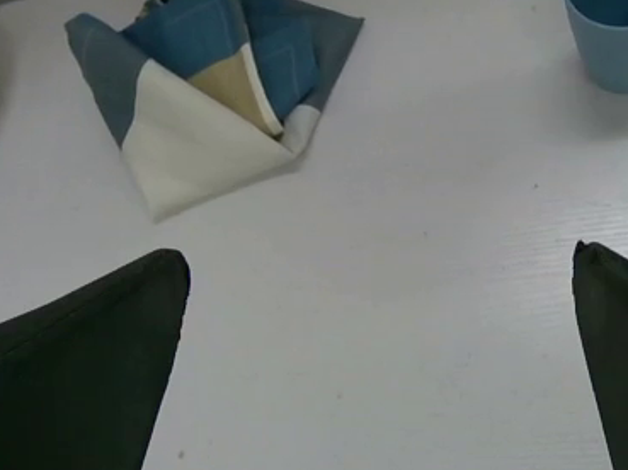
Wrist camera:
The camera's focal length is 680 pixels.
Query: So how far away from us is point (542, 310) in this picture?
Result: About 0.44 m.
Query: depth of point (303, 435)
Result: About 0.49 m.
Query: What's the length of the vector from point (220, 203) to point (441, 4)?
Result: About 0.25 m.
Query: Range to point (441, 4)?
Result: About 0.55 m.
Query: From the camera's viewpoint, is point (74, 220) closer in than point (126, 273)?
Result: No.
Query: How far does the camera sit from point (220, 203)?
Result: About 0.57 m.
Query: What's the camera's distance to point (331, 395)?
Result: About 0.49 m.
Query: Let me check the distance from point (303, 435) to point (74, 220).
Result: About 0.30 m.
